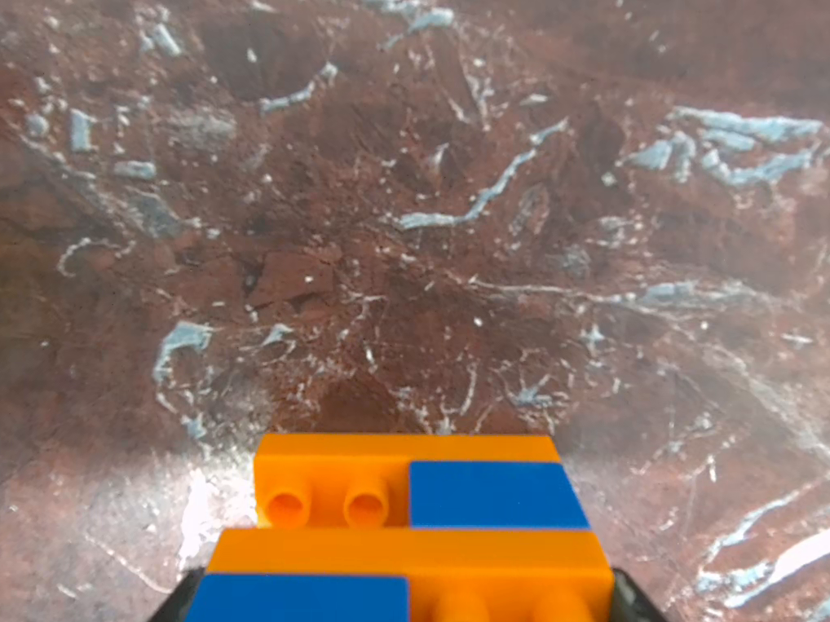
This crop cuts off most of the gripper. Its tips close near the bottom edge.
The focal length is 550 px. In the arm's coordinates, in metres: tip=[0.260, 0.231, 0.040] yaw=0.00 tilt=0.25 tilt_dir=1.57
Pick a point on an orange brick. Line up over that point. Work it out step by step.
Orange brick: pixel (330, 478)
Going straight down, the gripper lands at: (405, 595)
Offset right in the image ≈ -0.015 m
Offset up in the image ≈ 0.009 m
Image right, in the arm's axes = (cos(yaw), sin(yaw)) = (cos(0.00), sin(0.00)) = (1.000, 0.000)
Image up, in the arm's axes = (-sin(yaw), cos(yaw)) = (0.000, 1.000)
Move = offset right × image right + offset up × image up = -0.015 × (1.000, 0.000) + 0.009 × (0.000, 1.000) = (-0.015, 0.009) m
Goal = tip + move = (0.260, 0.231) + (-0.015, 0.009) = (0.245, 0.240) m
Length of the move = √((-0.015)² + 0.009²) = 0.017 m
Already lined up (within 0.02 m)? 0.017 < 0.02, so yes
